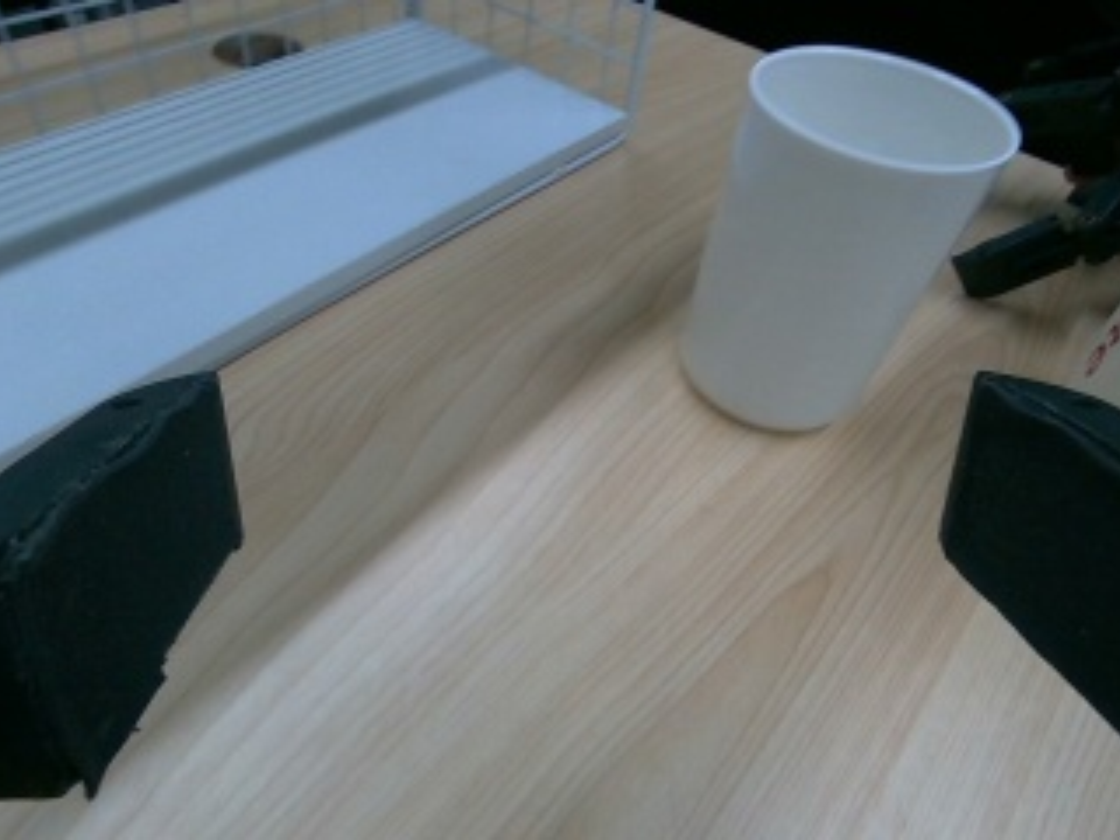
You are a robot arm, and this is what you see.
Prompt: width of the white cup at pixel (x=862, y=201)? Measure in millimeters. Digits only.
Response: 64

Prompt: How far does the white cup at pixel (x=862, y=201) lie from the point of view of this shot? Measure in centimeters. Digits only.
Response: 19.2

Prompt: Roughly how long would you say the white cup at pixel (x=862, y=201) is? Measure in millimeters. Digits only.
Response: 116

